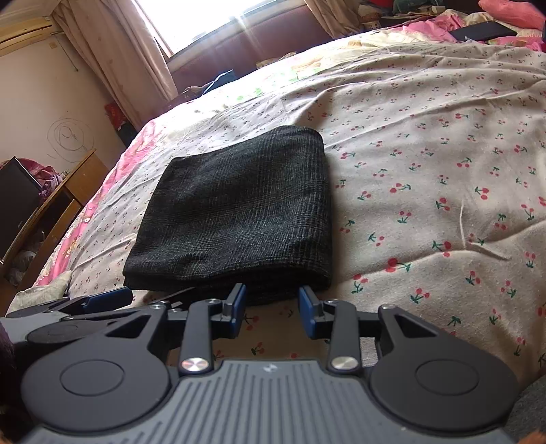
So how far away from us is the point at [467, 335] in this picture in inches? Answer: 4.2
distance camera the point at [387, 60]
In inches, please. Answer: 16.5
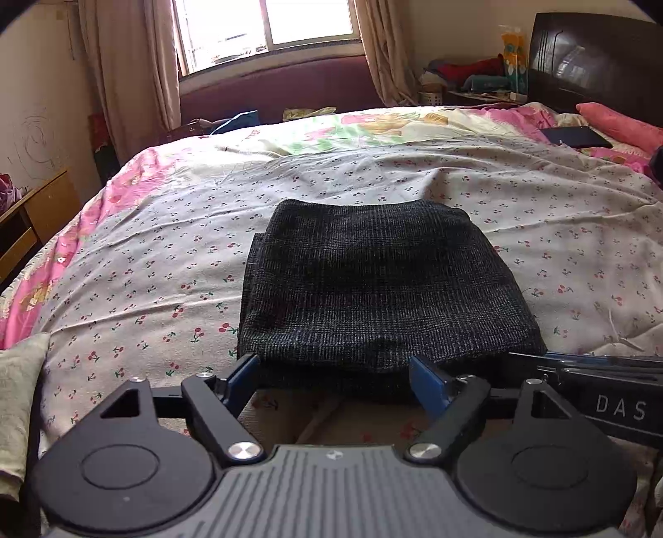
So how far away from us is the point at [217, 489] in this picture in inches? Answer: 1.9
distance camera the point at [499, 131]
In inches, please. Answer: 26.0
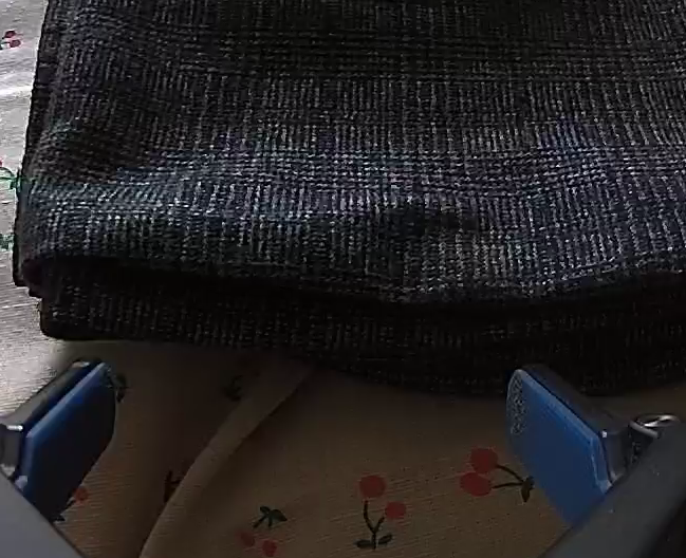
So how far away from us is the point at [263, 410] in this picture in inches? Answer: 7.4
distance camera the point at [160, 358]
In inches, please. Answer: 7.6
